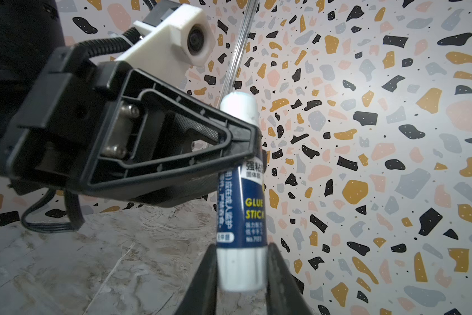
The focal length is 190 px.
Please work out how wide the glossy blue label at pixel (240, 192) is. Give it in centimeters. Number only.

2.2

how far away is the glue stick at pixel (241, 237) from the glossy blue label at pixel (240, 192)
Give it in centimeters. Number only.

1.8

